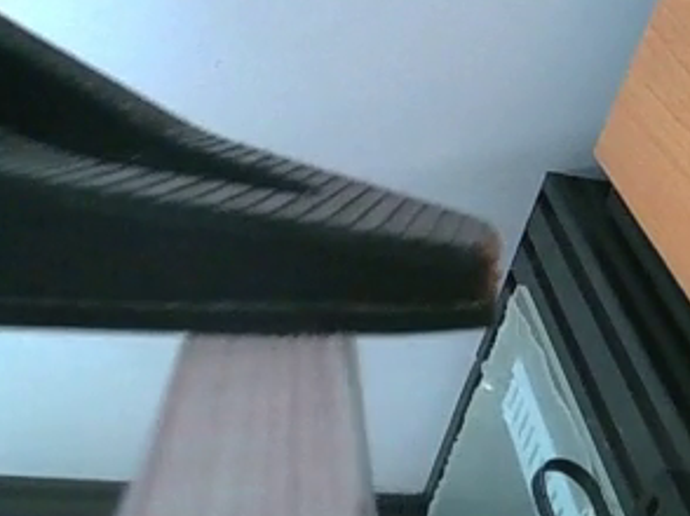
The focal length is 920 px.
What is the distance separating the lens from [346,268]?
63mm

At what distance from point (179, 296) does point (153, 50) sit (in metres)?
0.41

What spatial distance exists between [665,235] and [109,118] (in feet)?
1.08

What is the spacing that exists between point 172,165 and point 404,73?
15.68 inches

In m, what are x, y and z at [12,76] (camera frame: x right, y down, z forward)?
(-0.034, -0.018, 0.095)

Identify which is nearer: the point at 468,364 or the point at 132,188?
the point at 132,188

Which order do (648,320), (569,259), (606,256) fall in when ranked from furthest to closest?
1. (569,259)
2. (606,256)
3. (648,320)

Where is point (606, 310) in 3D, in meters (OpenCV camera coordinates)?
(0.123, 0.025, 0.427)

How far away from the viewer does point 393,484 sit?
65.8cm

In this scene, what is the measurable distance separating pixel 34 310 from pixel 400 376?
54.8 centimetres

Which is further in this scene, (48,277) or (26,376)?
(26,376)

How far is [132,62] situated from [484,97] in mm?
179

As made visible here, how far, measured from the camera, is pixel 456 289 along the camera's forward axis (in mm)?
64

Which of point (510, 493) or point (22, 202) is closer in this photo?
point (22, 202)

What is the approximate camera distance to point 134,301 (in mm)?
61

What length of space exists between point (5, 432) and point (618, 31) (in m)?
0.45

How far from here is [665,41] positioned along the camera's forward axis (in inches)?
15.65

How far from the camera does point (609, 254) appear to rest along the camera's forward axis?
441 millimetres

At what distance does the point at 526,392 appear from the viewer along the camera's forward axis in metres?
0.50

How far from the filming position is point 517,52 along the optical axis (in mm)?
469

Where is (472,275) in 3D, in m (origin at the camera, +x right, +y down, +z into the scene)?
(0.009, 0.001, 0.064)

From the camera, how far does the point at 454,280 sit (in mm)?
64

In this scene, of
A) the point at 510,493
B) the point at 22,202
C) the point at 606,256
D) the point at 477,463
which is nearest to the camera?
the point at 22,202
